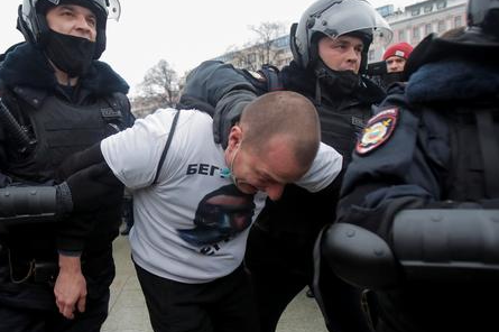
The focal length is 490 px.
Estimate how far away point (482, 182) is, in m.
0.821
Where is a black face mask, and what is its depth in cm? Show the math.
Pixel: (68, 52)
Edges: (42, 37), (90, 64)
Apparent size = sqrt((90 - 42)**2 + (64 - 37)**2) = 55 px
Actual size ~ 15.0 cm
Depth = focal length * actual size / apparent size = 490 * 15.0 / 55 = 133.6 cm
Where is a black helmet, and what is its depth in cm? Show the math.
Pixel: (335, 26)
Edges: (289, 37), (380, 16)
Apparent size = sqrt((380 - 289)**2 + (37 - 16)**2) = 93 px
Actual size ~ 29.1 cm
Depth = focal length * actual size / apparent size = 490 * 29.1 / 93 = 153.3 cm
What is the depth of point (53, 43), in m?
1.321
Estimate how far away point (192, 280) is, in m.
1.213
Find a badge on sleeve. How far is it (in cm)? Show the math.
Pixel: (377, 130)
Edges: (358, 153), (397, 108)
Apparent size = sqrt((397 - 358)**2 + (153 - 108)**2) = 60 px
Actual size ~ 11.1 cm
Depth = focal length * actual size / apparent size = 490 * 11.1 / 60 = 90.7 cm
